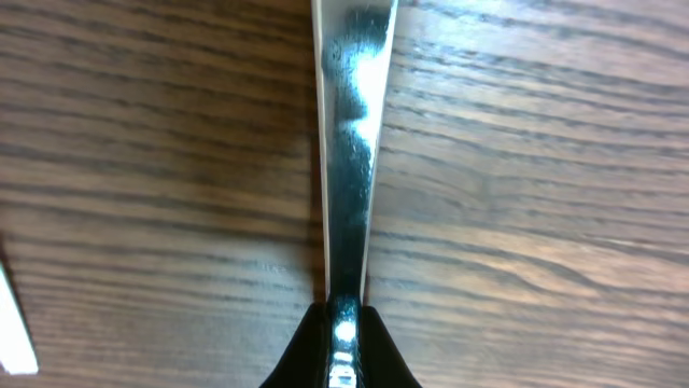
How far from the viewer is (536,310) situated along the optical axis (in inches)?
4.04

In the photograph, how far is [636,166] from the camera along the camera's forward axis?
8.3cm

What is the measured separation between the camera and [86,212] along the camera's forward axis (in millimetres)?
83

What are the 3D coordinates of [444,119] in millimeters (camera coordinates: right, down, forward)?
(21, -17, 76)

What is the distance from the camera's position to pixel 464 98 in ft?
0.244

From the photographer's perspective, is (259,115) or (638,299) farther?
(638,299)

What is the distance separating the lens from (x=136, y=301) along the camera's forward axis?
96mm

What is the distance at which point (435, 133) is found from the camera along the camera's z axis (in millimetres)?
78

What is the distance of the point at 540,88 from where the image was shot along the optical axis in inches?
2.91

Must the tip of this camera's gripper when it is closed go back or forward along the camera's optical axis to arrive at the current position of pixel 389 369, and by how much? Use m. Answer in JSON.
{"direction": "back", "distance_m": 0.034}

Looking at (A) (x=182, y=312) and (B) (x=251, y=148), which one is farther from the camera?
(A) (x=182, y=312)

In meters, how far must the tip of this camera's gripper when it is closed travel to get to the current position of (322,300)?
0.007

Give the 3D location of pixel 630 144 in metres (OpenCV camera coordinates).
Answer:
(0.066, -0.012, 0.080)

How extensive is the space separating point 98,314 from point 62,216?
32 mm

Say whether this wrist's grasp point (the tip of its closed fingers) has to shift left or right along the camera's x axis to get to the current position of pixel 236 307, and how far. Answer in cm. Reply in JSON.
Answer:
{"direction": "left", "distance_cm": 3.0}

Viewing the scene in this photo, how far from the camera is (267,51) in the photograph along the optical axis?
69 mm

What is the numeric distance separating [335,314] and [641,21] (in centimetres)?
9.3

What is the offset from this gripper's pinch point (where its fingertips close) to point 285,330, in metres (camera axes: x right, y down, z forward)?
(-0.017, 0.006, 0.007)

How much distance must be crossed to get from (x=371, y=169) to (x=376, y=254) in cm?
2.5

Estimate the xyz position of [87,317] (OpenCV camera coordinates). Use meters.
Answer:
(-0.073, 0.035, 0.098)

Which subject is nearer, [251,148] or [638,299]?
[251,148]

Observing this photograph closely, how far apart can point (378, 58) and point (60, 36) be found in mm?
61

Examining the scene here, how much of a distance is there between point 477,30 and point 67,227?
0.341ft

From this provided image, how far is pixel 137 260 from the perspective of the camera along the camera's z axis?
0.090m

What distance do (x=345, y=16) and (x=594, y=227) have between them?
3.20 inches
